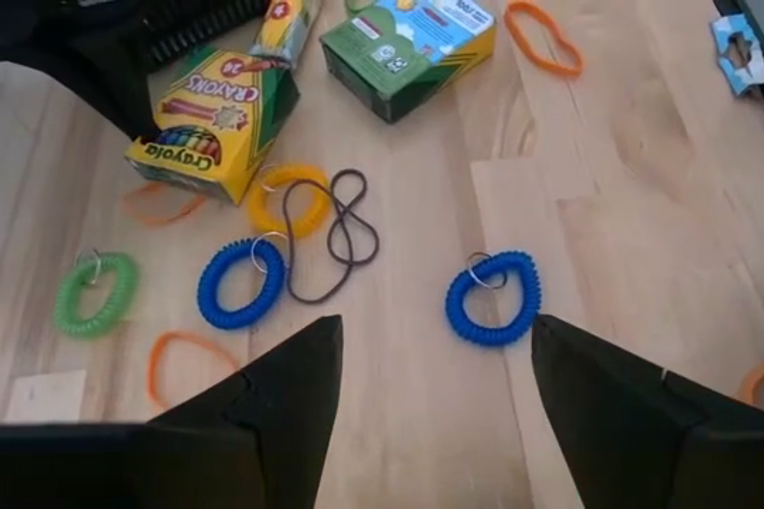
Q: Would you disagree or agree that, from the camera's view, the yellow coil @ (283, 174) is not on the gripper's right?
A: agree
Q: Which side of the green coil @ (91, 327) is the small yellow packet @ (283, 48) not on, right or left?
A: left
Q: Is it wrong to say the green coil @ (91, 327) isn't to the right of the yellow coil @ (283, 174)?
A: no
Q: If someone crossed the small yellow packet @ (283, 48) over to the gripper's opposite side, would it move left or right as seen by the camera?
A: right
